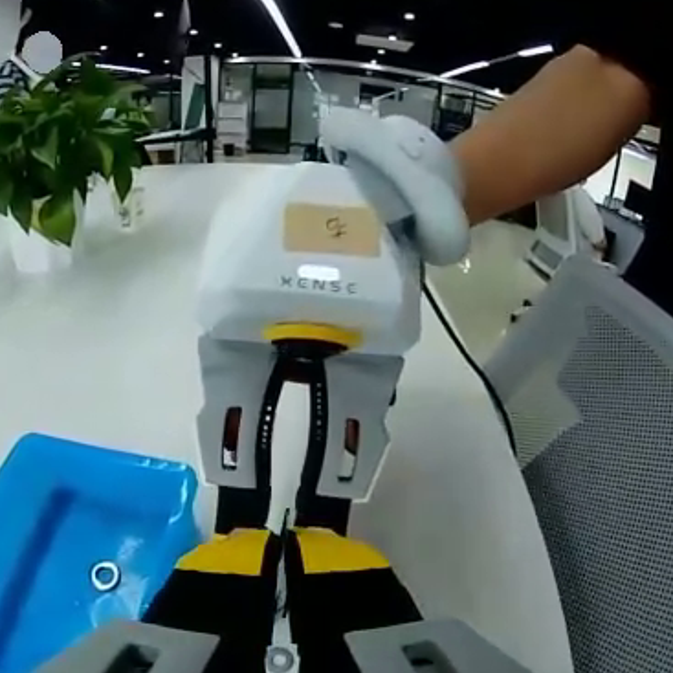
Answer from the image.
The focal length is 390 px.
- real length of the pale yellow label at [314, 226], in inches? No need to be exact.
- approx. 1 in
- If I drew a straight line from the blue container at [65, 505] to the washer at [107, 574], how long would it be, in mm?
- approx. 63 mm
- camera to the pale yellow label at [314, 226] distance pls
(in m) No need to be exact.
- approx. 0.10 m
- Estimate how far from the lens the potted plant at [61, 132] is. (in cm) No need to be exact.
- approx. 38 cm
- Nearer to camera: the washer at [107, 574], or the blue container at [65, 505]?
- the washer
